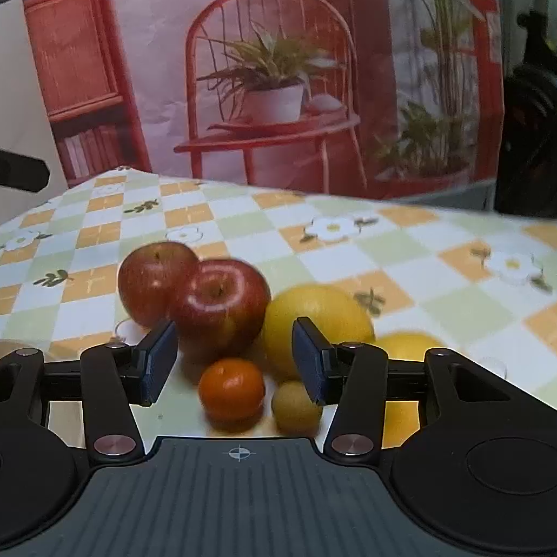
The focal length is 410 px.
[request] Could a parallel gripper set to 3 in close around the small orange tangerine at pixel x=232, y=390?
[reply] Yes
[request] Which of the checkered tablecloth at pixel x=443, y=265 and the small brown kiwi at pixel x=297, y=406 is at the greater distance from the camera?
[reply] The checkered tablecloth, I'd say.
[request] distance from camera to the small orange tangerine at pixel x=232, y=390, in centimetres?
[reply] Roughly 19.6 cm.
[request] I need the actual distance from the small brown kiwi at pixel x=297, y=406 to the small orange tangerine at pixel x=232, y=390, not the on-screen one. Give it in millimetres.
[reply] Straight line: 34 mm.
